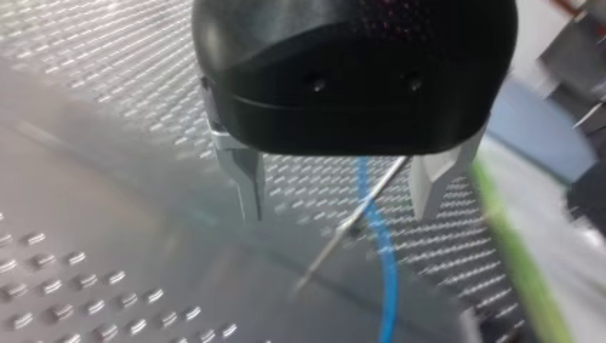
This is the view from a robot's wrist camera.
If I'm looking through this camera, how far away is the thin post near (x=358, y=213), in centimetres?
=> About 35 cm
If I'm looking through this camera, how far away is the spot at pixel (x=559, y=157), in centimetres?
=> About 106 cm
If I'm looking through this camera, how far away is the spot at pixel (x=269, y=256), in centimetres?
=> About 28 cm
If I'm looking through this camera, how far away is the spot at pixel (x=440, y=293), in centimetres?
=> About 35 cm
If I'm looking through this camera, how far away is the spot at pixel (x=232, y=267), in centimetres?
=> About 25 cm
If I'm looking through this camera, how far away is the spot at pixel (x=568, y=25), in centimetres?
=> About 141 cm
